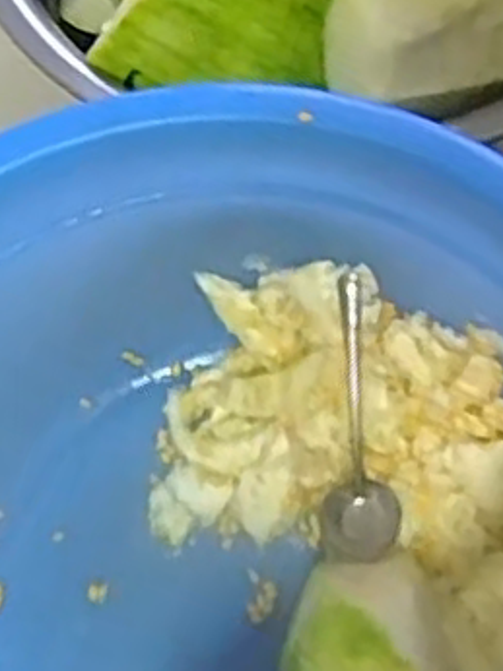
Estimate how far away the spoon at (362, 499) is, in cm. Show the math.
Edges: (358, 270), (358, 564)
True span across the line of sight ≈ 17.4 cm
Span in the image = 564 − 270 = 294 px
Focal length ≈ 1140 px
Distance from the camera = focal length × true span / span in the image = 1140 × 17.4 / 294 = 67.5 cm
